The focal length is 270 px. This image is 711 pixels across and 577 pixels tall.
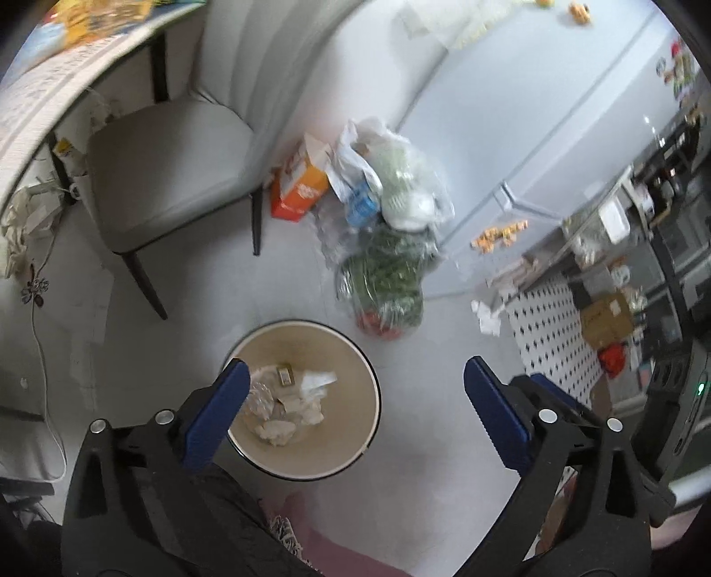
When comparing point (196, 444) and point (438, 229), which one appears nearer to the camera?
point (196, 444)

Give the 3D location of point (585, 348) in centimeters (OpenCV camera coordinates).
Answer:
(189.5, 52.6, 161.3)

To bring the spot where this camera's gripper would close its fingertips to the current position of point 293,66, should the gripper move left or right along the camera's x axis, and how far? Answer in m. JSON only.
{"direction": "left", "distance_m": 0.096}

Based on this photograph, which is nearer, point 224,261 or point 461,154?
point 461,154

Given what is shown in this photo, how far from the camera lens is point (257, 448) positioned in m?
0.324

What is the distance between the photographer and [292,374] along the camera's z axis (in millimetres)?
566

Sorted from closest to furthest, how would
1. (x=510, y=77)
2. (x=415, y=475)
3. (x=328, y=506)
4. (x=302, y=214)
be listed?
1. (x=510, y=77)
2. (x=328, y=506)
3. (x=415, y=475)
4. (x=302, y=214)

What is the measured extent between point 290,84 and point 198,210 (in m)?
0.278

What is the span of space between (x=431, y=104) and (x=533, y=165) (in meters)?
0.428

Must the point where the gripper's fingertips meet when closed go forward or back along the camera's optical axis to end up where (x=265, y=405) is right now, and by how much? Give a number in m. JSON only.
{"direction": "forward", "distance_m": 0.396}

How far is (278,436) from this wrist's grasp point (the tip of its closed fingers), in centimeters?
49.8

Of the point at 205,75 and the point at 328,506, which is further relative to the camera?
the point at 328,506

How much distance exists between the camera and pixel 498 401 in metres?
0.079

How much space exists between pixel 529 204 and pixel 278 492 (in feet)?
3.477

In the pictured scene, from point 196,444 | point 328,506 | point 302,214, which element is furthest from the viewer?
point 302,214

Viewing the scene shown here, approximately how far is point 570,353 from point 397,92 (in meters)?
1.935

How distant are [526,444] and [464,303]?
4.066 feet

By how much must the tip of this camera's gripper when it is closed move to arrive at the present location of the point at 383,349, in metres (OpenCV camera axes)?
(0.099, 0.192, 0.808)

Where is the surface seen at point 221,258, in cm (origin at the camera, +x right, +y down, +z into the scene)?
(-44.4, -8.5, 83.4)

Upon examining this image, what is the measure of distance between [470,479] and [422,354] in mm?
586

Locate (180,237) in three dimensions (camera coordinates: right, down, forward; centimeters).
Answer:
(-60.1, -16.1, 79.4)

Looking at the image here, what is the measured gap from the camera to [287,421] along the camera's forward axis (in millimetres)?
526

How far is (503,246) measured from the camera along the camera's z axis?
80.2 centimetres

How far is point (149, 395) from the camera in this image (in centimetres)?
57.1

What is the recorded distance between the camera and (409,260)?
29.02 inches

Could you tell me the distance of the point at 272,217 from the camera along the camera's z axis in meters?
0.988

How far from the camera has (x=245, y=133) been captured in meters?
0.531
